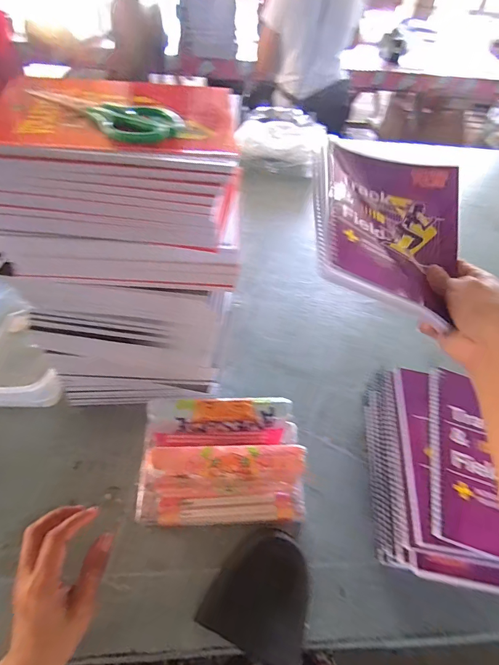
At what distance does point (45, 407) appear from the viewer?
0.49 meters

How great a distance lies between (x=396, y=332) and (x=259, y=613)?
45.3 centimetres

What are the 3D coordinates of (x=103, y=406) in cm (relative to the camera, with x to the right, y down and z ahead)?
(-20.1, 10.2, 51.3)

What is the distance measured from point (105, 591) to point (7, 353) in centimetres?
34.5

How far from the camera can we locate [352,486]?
0.46 meters

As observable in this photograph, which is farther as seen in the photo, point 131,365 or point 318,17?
point 318,17

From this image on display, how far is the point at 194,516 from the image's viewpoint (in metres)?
0.42

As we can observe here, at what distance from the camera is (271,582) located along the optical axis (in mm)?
372

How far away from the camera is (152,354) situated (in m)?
0.52

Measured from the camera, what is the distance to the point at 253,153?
99.5 centimetres

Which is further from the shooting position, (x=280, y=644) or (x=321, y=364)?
(x=321, y=364)

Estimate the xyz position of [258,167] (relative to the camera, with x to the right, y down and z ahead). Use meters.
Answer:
(0.024, -0.447, 1.010)

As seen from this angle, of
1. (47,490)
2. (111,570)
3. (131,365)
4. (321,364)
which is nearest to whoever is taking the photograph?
(111,570)

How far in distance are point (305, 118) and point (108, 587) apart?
122.5cm

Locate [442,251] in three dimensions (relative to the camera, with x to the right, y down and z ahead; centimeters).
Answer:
(19.0, -8.0, 36.9)

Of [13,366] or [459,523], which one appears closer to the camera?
[459,523]

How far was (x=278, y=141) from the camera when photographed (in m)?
1.07

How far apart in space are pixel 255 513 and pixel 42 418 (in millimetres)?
302

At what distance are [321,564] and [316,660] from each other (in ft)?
0.63

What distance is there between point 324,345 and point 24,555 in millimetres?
470

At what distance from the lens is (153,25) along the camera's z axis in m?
1.87

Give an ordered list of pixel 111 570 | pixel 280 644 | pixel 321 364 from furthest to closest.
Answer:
pixel 321 364
pixel 111 570
pixel 280 644

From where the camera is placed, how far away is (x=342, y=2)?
1.46 meters
